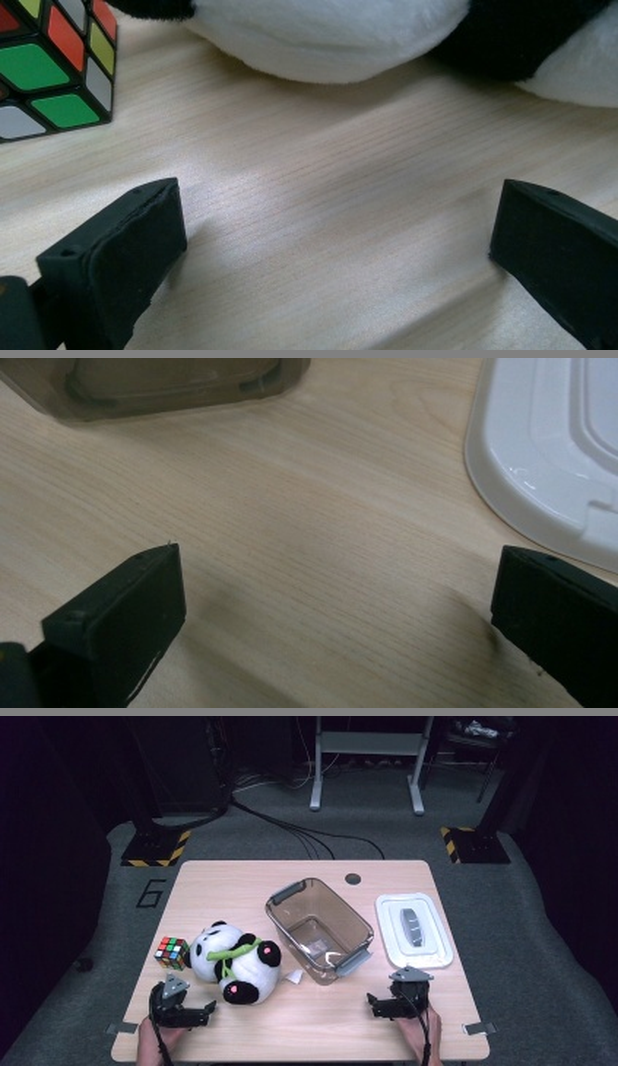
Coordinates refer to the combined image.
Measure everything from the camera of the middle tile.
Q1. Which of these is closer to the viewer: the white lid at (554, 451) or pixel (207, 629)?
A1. pixel (207, 629)

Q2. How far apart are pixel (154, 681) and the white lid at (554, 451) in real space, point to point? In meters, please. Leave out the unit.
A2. 0.16

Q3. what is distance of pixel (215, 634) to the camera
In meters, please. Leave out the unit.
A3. 0.10

